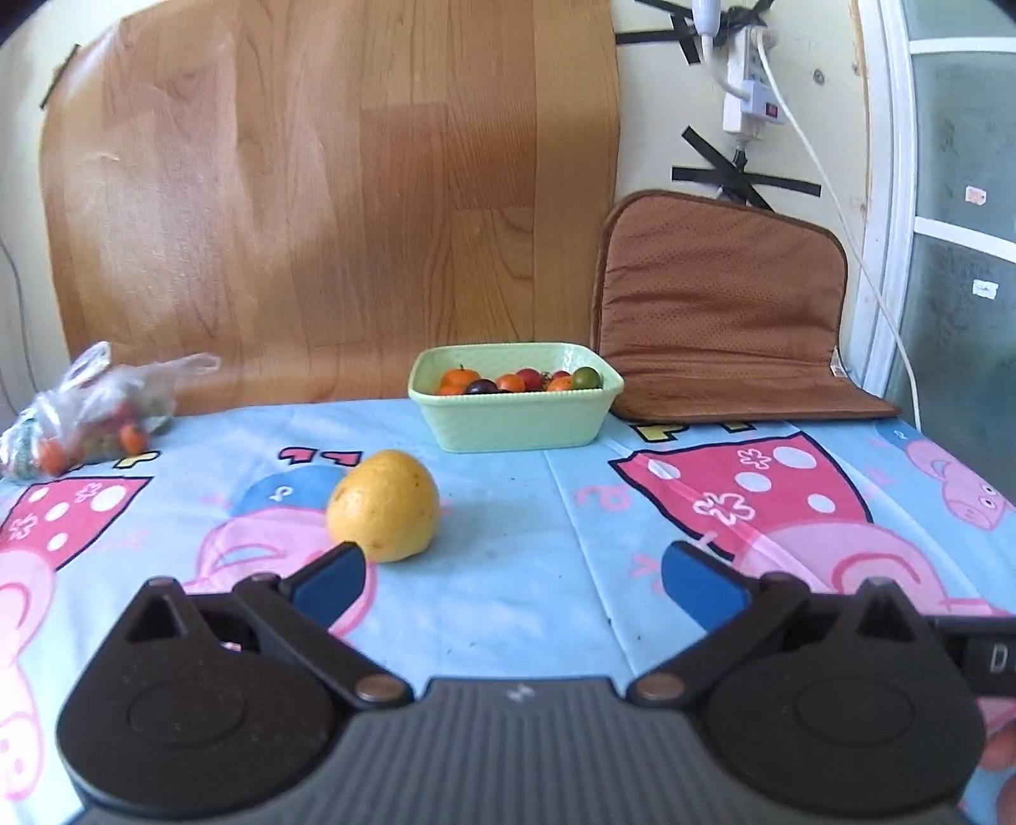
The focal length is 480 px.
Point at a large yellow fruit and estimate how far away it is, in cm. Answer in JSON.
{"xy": [382, 508], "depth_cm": 23.1}
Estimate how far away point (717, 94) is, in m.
0.414
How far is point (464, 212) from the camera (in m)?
0.449
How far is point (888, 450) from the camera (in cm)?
36.3
